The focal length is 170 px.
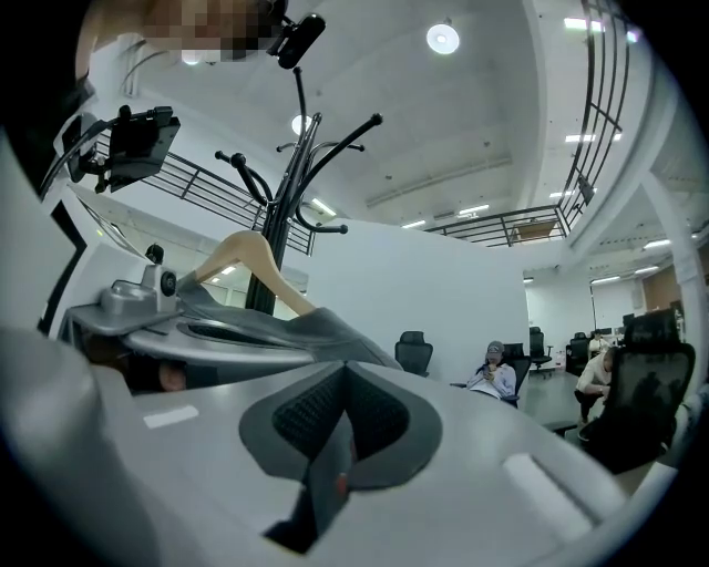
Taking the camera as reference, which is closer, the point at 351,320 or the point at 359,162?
the point at 351,320

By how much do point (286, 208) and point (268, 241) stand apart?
2.92 inches

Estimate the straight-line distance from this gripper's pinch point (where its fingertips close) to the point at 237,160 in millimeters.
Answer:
279

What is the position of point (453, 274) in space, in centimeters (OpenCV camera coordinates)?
(138.5, -9.4, 206.6)

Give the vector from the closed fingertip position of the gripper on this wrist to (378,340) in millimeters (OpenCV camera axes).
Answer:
(409, 846, 2317)

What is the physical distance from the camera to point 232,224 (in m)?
2.93

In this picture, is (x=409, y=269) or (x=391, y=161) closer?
(x=409, y=269)

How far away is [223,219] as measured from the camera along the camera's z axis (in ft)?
9.12

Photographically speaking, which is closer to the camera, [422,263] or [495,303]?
[495,303]

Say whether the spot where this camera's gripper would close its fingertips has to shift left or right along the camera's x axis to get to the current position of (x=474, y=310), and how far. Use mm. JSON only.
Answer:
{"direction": "right", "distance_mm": 1551}

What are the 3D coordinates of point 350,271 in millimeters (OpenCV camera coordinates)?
(-19, -171, 3105)

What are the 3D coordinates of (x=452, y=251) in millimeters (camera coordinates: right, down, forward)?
(1431, -413, 2147)

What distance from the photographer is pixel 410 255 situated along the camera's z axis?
250.9cm

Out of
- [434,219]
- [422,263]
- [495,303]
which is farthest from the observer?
[434,219]

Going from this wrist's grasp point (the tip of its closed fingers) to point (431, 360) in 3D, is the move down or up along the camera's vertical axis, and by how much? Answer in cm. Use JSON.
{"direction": "down", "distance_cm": 98.3}

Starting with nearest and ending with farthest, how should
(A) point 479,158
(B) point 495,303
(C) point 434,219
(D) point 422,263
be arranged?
(B) point 495,303 < (D) point 422,263 < (A) point 479,158 < (C) point 434,219

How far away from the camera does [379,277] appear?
106.96 inches

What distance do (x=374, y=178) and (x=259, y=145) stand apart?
3.46 meters

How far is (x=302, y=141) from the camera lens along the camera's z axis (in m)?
0.34

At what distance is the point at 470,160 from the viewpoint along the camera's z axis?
3540mm

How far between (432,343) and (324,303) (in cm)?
210.0

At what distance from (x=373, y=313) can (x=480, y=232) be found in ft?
10.64

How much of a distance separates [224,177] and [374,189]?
4.44 metres

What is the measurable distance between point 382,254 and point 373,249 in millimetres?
215

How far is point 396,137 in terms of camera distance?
3.50 metres

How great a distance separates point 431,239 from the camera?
2.37 m

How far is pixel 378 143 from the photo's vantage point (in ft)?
12.19
